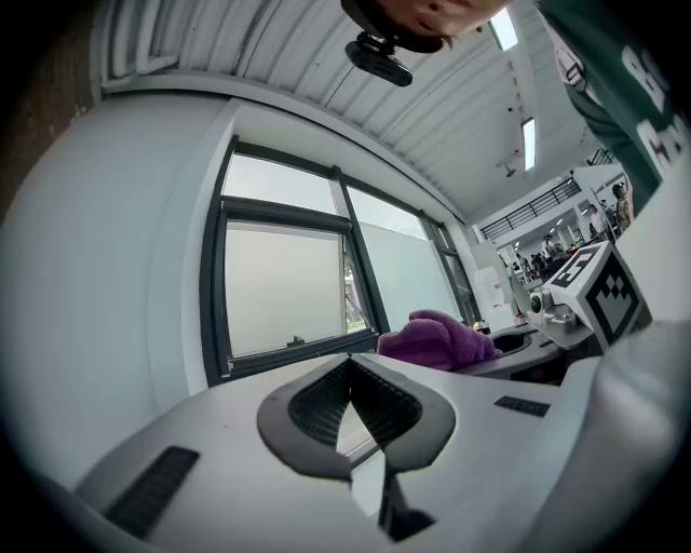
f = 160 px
distance pixel column 298, row 306 and pixel column 364, row 208
a. 1149 millimeters b. 720 millimeters
a. 1149 millimeters
From the camera, how far is pixel column 364, row 208?
a. 2930 millimeters b. 10243 millimeters c. 1567 millimeters d. 5478 millimeters
c. 1567 millimeters
the depth at pixel column 314, row 190?
a. 1253 millimeters b. 2427 millimeters
a. 1253 millimeters
From the camera's point of view, which is nearer: pixel column 459, row 365 or pixel column 298, row 306?
a. pixel column 459, row 365 b. pixel column 298, row 306
a. pixel column 459, row 365
Quick one: pixel column 303, row 323 or pixel column 441, row 247, which is farther out from the camera?
a. pixel column 441, row 247 b. pixel column 303, row 323
a. pixel column 441, row 247
What's the range from the camera to pixel column 308, row 215?
a. 485 millimeters b. 962 millimeters c. 1906 millimeters d. 3780 millimeters
b. 962 millimeters
